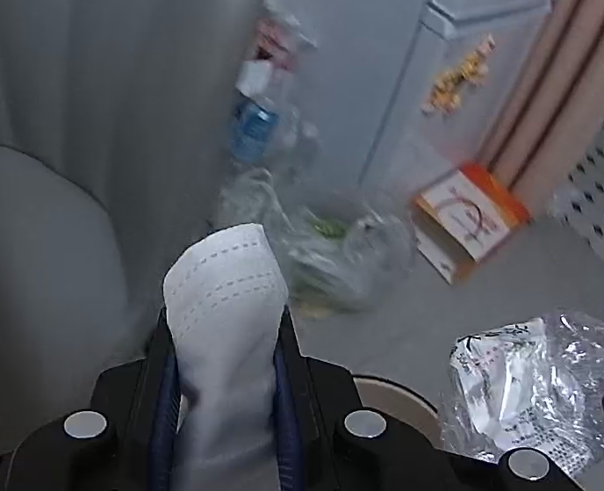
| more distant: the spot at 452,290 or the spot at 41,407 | spot at 452,290 |
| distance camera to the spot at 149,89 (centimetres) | 42.7 |
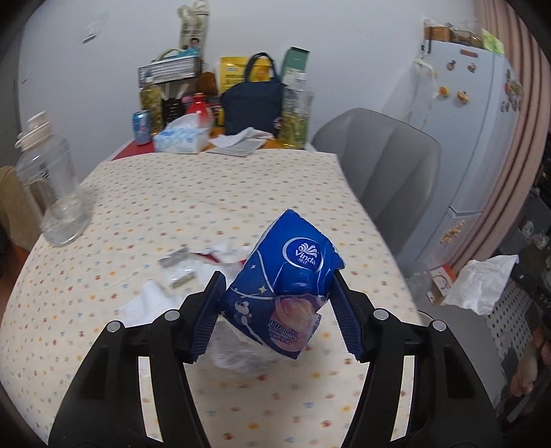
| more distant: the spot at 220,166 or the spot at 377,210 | spot at 377,210 |
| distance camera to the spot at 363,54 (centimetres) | 74.4 |
